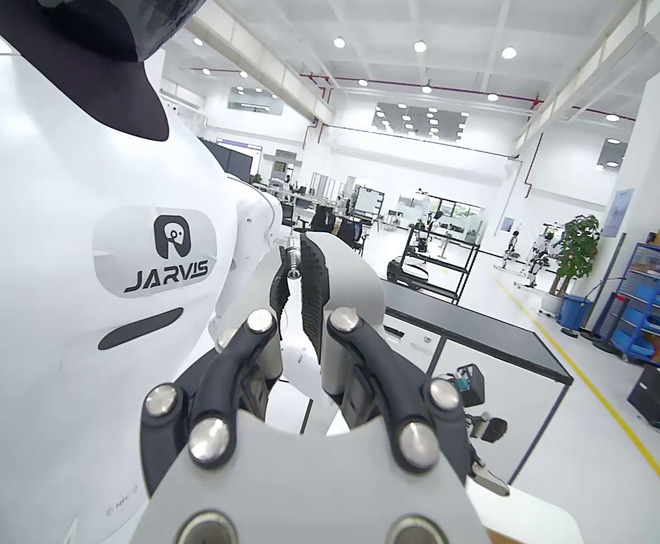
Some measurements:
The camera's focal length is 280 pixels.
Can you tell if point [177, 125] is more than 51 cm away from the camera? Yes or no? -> no
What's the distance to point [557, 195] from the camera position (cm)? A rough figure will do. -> I'd estimate 574 cm.
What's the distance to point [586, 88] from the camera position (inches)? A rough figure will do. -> 147 in or so.
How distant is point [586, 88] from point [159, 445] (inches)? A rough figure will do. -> Around 234 in.
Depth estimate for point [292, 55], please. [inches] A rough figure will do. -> It's about 217 in away.
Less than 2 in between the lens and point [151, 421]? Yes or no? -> no
